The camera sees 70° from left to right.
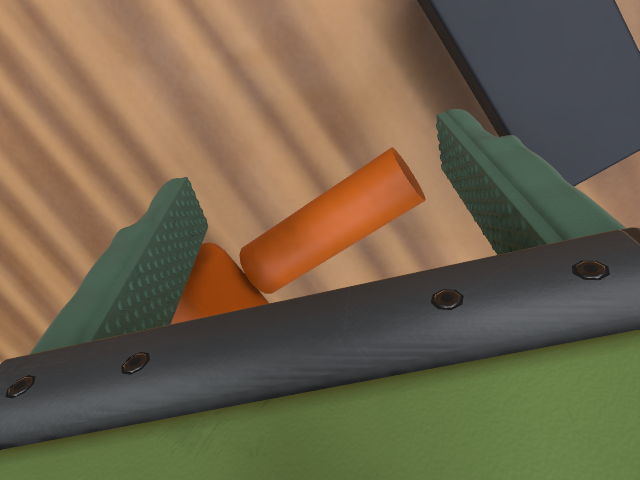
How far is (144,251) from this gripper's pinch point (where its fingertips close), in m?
0.08

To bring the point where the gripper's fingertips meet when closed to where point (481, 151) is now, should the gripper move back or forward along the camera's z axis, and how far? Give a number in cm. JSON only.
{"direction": "back", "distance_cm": 4.9}

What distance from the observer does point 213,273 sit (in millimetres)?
190

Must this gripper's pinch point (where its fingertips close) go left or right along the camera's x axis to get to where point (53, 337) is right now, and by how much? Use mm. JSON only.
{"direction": "left", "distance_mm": 60}

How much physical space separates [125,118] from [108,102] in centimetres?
1.4

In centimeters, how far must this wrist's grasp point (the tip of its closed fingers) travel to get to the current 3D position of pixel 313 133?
10.5

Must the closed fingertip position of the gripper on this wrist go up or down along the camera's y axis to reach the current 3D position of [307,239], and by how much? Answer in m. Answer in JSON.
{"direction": "down", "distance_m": 0.027}

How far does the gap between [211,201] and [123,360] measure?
0.796 ft

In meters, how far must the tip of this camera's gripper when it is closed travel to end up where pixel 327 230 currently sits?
0.02

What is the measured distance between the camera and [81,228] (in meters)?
0.33

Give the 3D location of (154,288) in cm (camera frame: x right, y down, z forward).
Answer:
(-4.9, 1.4, 13.5)

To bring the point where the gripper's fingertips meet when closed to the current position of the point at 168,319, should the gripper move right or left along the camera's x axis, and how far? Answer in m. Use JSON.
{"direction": "left", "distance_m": 0.045}

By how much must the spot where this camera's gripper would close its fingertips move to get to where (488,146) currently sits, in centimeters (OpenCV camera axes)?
(5.1, -0.1, -5.0)

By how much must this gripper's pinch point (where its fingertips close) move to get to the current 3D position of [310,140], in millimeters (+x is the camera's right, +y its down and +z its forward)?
(-4, -35, 100)

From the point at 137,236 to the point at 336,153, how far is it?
0.17 m

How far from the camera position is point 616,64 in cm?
19.6

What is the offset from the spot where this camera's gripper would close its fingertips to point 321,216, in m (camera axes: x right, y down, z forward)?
(0.002, 0.017, 0.005)

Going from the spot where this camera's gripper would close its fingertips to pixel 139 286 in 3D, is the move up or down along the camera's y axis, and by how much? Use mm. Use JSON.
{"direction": "down", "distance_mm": 40}

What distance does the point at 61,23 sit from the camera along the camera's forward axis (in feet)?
0.91

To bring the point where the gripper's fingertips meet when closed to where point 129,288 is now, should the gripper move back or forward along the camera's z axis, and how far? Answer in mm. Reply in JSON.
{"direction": "back", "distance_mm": 61}
